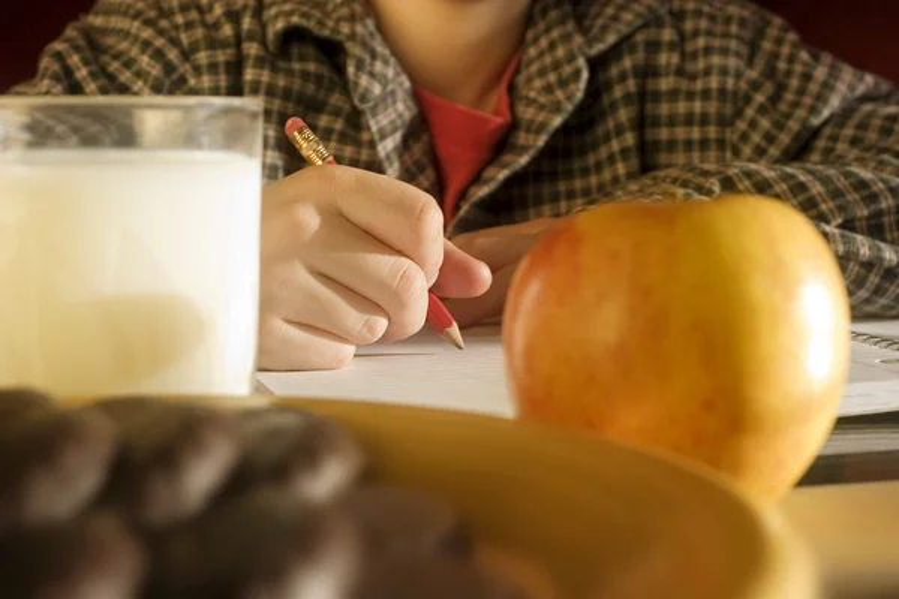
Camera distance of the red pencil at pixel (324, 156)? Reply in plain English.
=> The range from the camera to the red pencil at pixel (324, 156) is 571mm.
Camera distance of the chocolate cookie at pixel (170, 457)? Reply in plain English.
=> The range from the camera to the chocolate cookie at pixel (170, 457) is 283mm.
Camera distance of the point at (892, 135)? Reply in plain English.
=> The range from the camera to the point at (892, 135) is 816mm.
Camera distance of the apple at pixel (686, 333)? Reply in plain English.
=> The range from the camera to the apple at pixel (686, 333) is 377mm.
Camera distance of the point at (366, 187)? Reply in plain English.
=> The range from the camera to the point at (366, 187) is 519mm.
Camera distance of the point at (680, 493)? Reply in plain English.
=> The range from the camera to the point at (680, 493) is 297mm.
